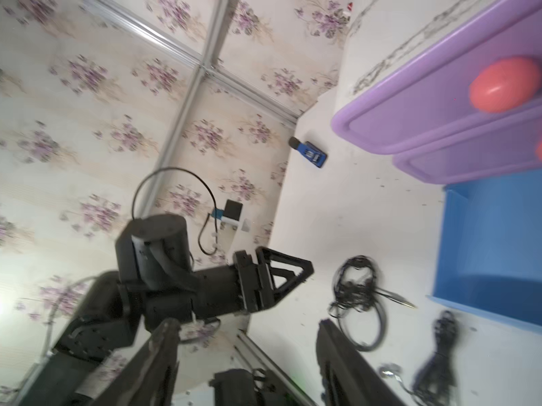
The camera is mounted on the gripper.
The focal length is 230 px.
How far apart are the fingertips and the blue drawer located at x=496, y=246?
Options: 0.299 m | 0.457 m
0.299 m
